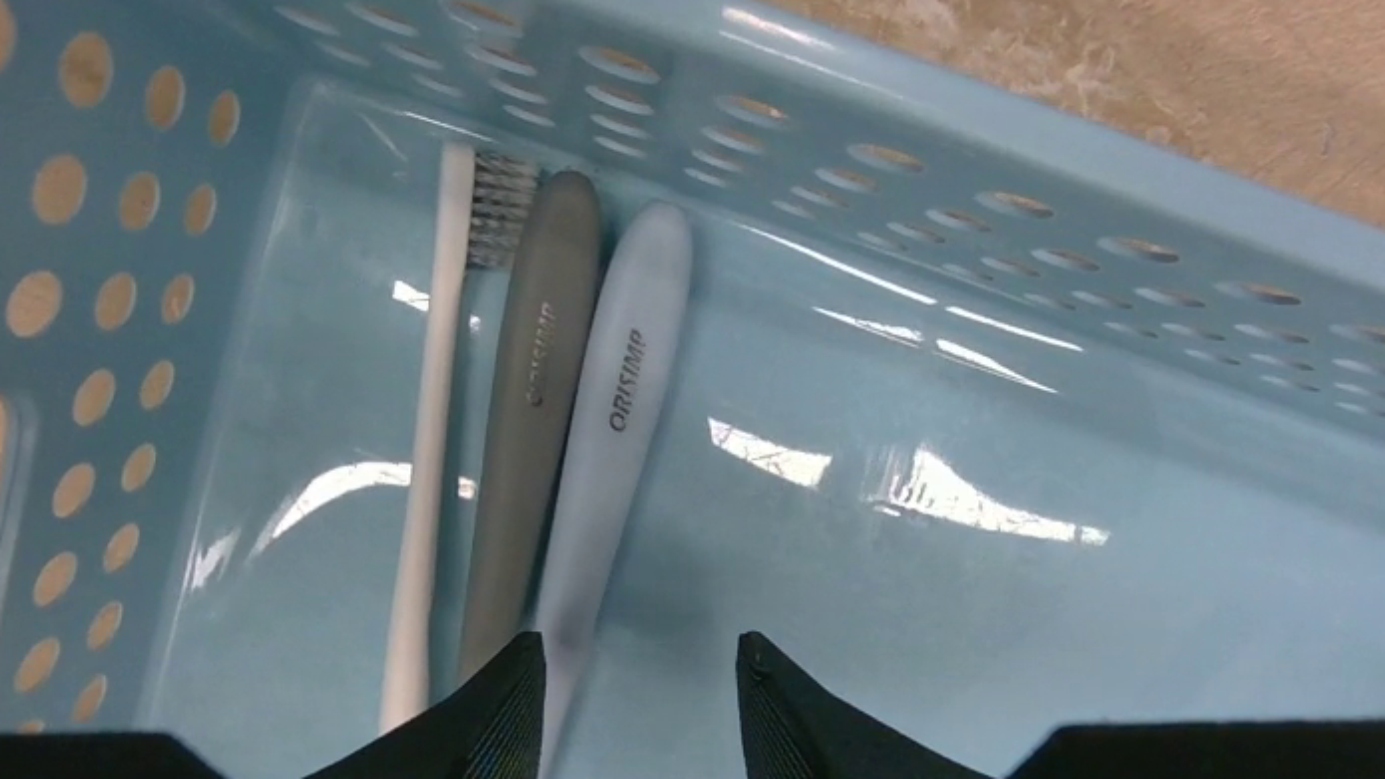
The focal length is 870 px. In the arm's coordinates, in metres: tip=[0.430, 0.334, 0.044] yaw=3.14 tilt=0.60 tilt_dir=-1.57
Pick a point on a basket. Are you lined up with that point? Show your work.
Basket: at (32, 242)
Where the gripper would land if lowered straight down: (641, 597)
Error right in the image ≈ -0.071 m
Error up in the image ≈ 0.065 m
Image right, in the arm's axes = (cos(yaw), sin(yaw)) = (cos(3.14), sin(3.14)) = (-1.000, 0.002)
Image up, in the arm's axes = (-sin(yaw), cos(yaw)) = (-0.002, -1.000)
Move = error right × image right + error up × image up = -0.071 × (-1.000, 0.002) + 0.065 × (-0.002, -1.000) = (0.071, -0.065) m
Goal = tip + move = (0.430, 0.334) + (0.071, -0.065) = (0.501, 0.269) m
Length of the move = √(0.071² + (-0.065)²) = 0.096 m
Lined up (within 0.02 m)? 0.096 ≥ 0.02, so no
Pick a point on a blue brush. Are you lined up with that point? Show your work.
Blue brush: at (612, 421)
Where the gripper would land if lowered straight down: (641, 597)
Error right in the image ≈ -0.004 m
Error up in the image ≈ 0.037 m
Image right, in the arm's axes = (cos(yaw), sin(yaw)) = (cos(3.14), sin(3.14)) = (-1.000, 0.002)
Image up, in the arm's axes = (-sin(yaw), cos(yaw)) = (-0.002, -1.000)
Move = error right × image right + error up × image up = -0.004 × (-1.000, 0.002) + 0.037 × (-0.002, -1.000) = (0.004, -0.037) m
Goal = tip + move = (0.430, 0.334) + (0.004, -0.037) = (0.434, 0.297) m
Length of the move = √(0.004² + (-0.037)²) = 0.037 m
Lined up (within 0.02 m)? 0.037 ≥ 0.02, so no
